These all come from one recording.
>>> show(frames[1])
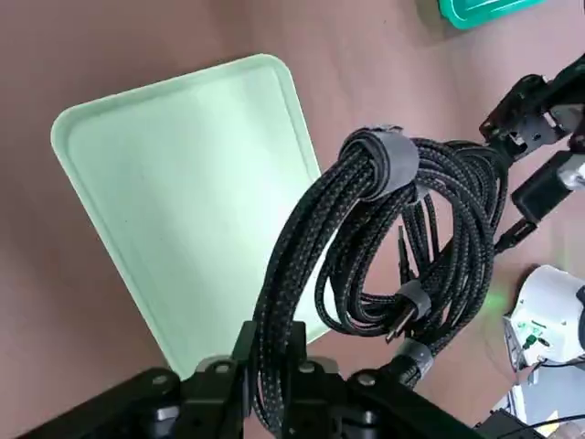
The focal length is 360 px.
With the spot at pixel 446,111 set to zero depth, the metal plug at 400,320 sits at -0.368 metres.
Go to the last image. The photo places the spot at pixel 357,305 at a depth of 0.175 metres.
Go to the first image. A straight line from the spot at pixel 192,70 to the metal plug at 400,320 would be 0.342 metres long.
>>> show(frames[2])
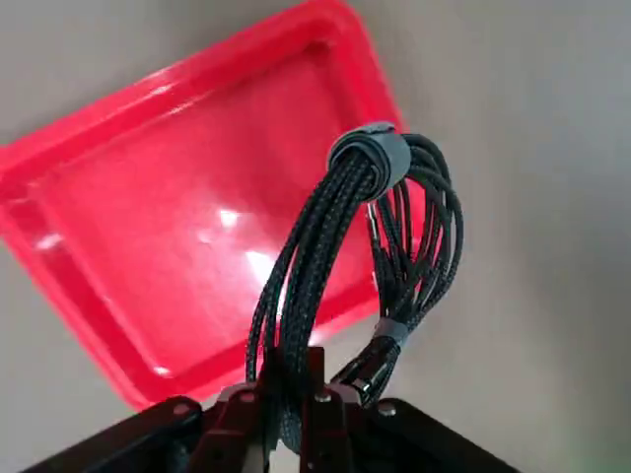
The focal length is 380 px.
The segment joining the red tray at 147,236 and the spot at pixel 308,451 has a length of 0.308 metres.
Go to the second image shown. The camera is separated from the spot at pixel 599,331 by 0.433 metres.
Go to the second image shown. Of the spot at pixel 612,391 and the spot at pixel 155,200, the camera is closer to the spot at pixel 155,200.
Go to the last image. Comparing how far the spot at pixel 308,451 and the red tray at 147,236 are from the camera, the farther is the red tray at 147,236.
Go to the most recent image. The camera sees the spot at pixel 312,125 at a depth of 0.338 metres.
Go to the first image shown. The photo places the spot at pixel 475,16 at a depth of 0.521 metres.
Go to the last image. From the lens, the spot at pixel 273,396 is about 0.119 metres away.
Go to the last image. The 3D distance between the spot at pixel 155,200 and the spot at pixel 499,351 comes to 0.388 metres.
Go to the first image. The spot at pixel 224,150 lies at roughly 0.418 metres from the camera.
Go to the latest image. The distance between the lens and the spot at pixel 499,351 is 0.421 metres.
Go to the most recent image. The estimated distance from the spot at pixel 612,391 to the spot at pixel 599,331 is 0.087 metres.
